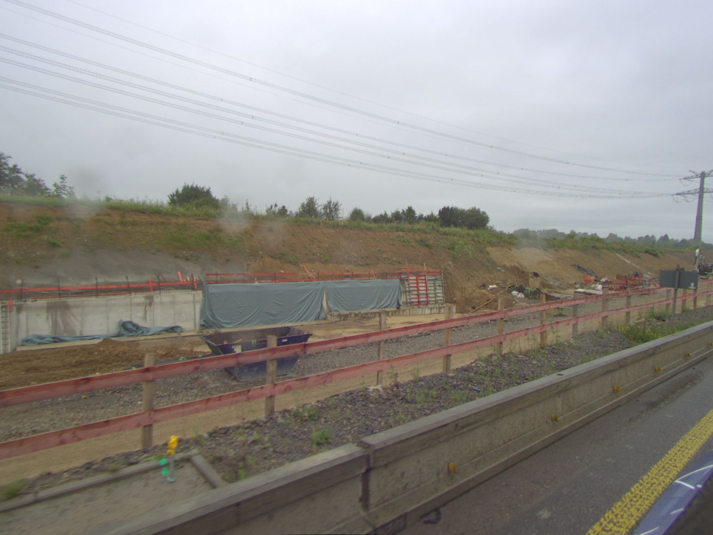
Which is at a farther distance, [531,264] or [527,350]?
[531,264]

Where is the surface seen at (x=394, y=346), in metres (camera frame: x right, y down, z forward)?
(1.86, 3.76, 21.98)

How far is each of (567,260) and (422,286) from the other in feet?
128

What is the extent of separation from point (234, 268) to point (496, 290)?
93.7ft

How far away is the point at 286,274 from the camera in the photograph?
3595 cm

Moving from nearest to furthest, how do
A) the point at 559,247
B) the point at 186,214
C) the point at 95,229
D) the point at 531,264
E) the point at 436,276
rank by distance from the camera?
1. the point at 95,229
2. the point at 186,214
3. the point at 436,276
4. the point at 531,264
5. the point at 559,247

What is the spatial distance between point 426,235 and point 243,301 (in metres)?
30.5

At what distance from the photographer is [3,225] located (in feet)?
90.7

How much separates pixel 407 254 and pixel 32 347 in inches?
1404

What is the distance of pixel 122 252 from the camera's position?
30195 millimetres

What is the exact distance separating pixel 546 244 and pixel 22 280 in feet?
235

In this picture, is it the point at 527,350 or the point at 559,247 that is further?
the point at 559,247

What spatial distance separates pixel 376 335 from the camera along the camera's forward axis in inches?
975

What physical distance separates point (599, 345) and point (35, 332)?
2625cm

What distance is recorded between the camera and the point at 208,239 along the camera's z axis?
35.3 metres

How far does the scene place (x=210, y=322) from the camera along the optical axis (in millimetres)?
29102

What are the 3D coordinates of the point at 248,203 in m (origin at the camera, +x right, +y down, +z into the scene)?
(-11.74, -6.74, 47.55)

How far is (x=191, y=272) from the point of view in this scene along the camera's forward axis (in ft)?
103

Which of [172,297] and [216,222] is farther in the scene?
[216,222]

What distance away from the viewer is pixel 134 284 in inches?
1059

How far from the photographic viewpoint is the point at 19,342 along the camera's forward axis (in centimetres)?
2248

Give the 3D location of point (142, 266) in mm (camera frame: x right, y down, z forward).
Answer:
(-14719, -79, 29802)

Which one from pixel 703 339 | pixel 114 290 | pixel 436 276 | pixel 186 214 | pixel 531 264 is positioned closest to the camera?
pixel 703 339
